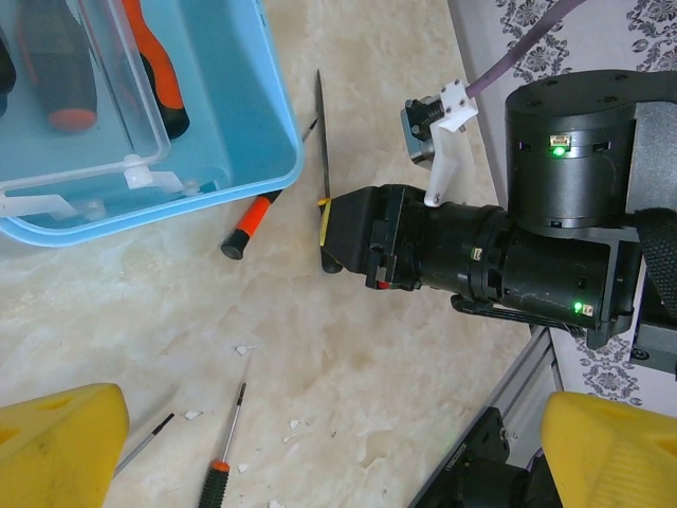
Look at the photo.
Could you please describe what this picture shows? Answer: A black robot arm reaches over a beige marbled surface with several hand tools lying on it, next to an open blue container, with yellow gripper fingers at the bottom corners.
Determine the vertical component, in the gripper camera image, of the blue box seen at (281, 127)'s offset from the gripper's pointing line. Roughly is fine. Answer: 3 cm up
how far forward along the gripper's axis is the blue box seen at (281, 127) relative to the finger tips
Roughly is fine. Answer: about 18 cm
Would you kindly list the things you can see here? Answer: Robot arm, blue container, screwdrivers, yellow gripper fingers, patterned wallpaper
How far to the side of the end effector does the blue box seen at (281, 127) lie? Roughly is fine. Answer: 3 cm left
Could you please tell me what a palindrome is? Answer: A palindrome is a word or phrase that reads the same forwards and backwards.
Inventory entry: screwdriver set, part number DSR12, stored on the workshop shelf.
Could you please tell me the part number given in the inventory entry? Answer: DSR12
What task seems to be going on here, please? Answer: Robot picking up hand tools
